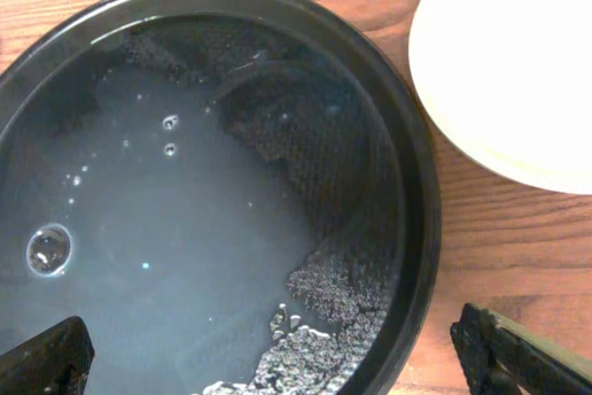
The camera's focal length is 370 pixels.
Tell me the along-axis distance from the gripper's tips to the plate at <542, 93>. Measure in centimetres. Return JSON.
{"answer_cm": 17.4}
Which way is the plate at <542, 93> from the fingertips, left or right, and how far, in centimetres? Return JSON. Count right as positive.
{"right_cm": 17.8}
